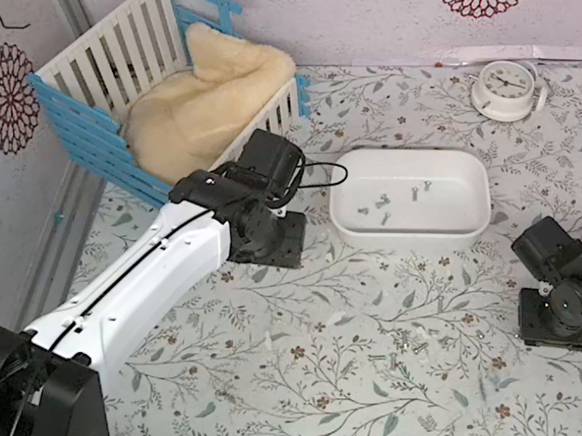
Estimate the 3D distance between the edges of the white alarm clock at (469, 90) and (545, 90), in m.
0.137
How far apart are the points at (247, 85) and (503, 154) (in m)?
0.455
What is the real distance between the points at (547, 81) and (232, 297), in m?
0.691
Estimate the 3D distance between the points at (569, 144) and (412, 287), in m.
0.398
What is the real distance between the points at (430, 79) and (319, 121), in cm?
23.2
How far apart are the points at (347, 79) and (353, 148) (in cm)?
17.1
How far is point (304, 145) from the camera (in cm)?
112.5
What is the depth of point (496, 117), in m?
1.156
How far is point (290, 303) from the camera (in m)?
0.934
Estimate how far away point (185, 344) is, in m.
0.898
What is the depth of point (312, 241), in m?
1.002
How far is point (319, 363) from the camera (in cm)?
88.0
